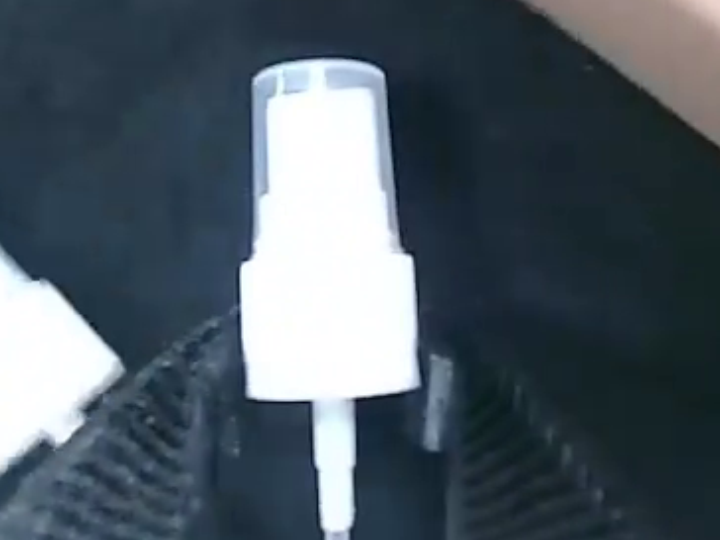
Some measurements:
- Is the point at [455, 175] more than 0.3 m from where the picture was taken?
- no
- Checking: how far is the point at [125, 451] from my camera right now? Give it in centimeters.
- It's roughly 10.7 cm from the lens.
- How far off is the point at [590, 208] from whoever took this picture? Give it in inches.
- I'd say 5.3 in.
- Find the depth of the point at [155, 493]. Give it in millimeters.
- It's 102 mm away.
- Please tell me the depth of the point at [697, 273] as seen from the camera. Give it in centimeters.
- I'd say 13.3 cm.
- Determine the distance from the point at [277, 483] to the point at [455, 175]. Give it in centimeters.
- I get 5.6 cm.
